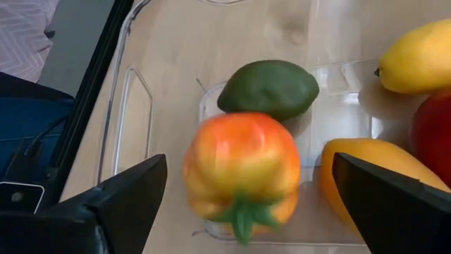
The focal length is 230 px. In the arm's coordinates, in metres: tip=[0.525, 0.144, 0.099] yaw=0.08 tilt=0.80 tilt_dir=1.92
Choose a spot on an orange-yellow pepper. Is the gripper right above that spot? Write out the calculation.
Orange-yellow pepper: at (242, 169)
Going straight down, the gripper lands at: (251, 172)
Error right in the image ≈ -0.005 m
Error up in the image ≈ 0.001 m
Image right, in the arm's axes = (cos(yaw), sin(yaw)) = (cos(0.08), sin(0.08)) = (0.997, 0.080)
Image up, in the arm's axes = (-sin(yaw), cos(yaw)) = (-0.080, 0.997)
Move = error right × image right + error up × image up = -0.005 × (0.997, 0.080) + 0.001 × (-0.080, 0.997) = (-0.005, 0.001) m
Target = tip + move = (0.525, 0.144) + (-0.005, 0.001) = (0.520, 0.145) m
Distance to move = √((-0.005)² + 0.001²) = 0.005 m
Lined up (within 0.02 m)? 0.005 < 0.02, so yes
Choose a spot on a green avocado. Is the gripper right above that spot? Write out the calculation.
Green avocado: at (268, 89)
Going straight down, the gripper lands at: (251, 172)
Error right in the image ≈ 0.011 m
Error up in the image ≈ 0.066 m
Image right, in the arm's axes = (cos(yaw), sin(yaw)) = (cos(0.08), sin(0.08)) = (0.997, 0.080)
Image up, in the arm's axes = (-sin(yaw), cos(yaw)) = (-0.080, 0.997)
Move = error right × image right + error up × image up = 0.011 × (0.997, 0.080) + 0.066 × (-0.080, 0.997) = (0.006, 0.067) m
Target = tip + move = (0.525, 0.144) + (0.006, 0.067) = (0.531, 0.211) m
Distance to move = √(0.006² + 0.067²) = 0.067 m
Lined up (within 0.02 m)? 0.067 ≥ 0.02, so no
